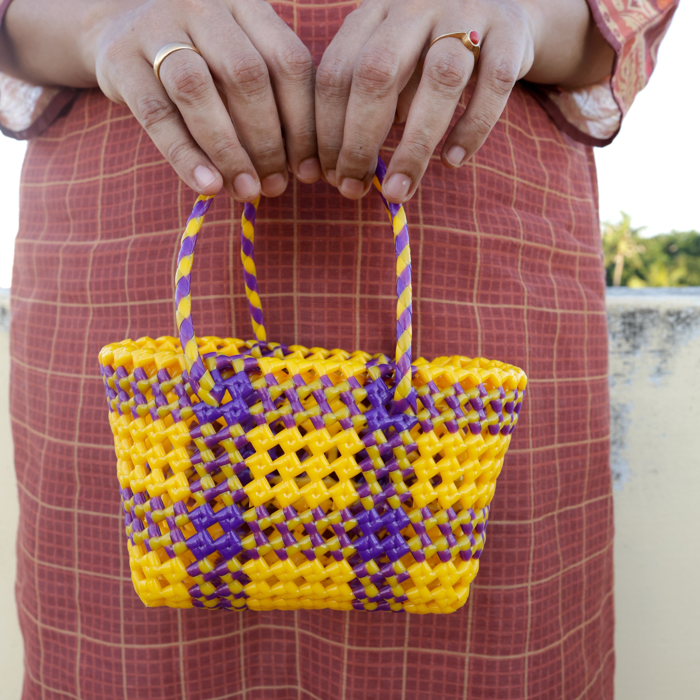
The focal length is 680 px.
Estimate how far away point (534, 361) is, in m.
0.415
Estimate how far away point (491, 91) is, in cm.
31.2
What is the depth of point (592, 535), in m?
0.455
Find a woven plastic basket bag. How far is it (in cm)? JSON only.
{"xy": [302, 463], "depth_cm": 31.4}
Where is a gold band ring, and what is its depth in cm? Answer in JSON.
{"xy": [465, 41], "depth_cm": 29.8}
